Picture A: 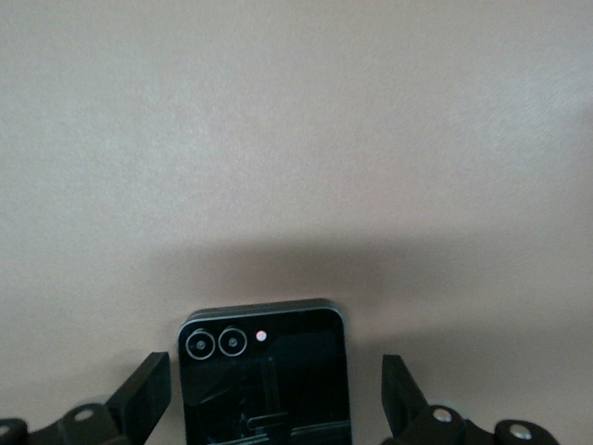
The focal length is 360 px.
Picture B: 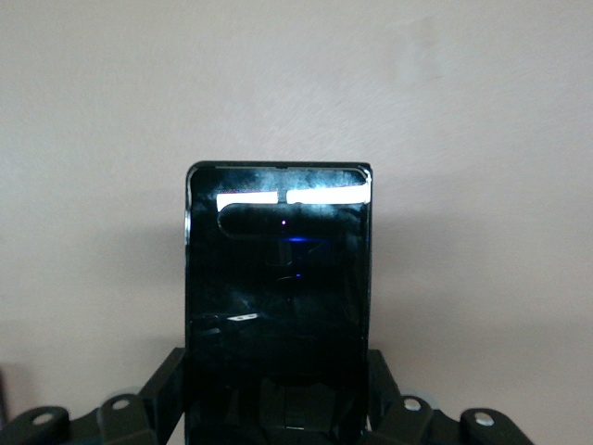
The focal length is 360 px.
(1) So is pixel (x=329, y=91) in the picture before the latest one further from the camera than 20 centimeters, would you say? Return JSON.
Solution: {"answer": false}
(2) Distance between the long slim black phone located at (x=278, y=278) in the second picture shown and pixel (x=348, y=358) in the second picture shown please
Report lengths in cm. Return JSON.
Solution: {"answer_cm": 3.9}
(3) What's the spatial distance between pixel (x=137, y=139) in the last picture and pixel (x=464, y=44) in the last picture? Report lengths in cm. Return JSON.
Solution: {"answer_cm": 16.8}
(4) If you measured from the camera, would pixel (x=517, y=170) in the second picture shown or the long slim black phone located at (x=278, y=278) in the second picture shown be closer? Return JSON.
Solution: {"answer": "long slim black phone located at (x=278, y=278) in the second picture shown"}
